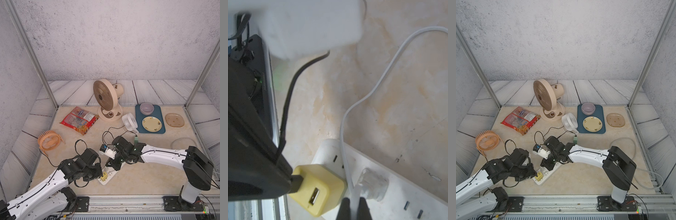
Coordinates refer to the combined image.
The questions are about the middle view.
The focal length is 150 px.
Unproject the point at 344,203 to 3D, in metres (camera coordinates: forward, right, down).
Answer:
(0.086, 0.004, 0.048)

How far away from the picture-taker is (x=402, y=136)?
0.569ft

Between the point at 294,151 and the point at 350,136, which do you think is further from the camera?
the point at 294,151

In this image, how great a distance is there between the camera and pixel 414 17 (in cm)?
19.8

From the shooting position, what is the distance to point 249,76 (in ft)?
0.844

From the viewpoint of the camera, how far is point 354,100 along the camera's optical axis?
0.208 m

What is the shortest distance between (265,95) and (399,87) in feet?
0.687

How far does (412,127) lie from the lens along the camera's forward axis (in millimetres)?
171

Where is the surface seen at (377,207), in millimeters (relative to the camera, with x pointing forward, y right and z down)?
(145, 39, 88)

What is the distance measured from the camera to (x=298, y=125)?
236 millimetres

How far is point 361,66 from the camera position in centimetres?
21.4

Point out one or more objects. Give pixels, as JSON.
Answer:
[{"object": "flat white cord", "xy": [435, 27]}, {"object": "black lead", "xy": [288, 99]}]

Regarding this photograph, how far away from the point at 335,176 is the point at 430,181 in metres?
0.100

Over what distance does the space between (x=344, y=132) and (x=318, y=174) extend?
0.071 m

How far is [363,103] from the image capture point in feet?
0.661

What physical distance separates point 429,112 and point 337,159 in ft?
0.379

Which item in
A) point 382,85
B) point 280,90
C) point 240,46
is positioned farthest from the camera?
point 240,46

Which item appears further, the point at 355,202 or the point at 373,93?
the point at 373,93
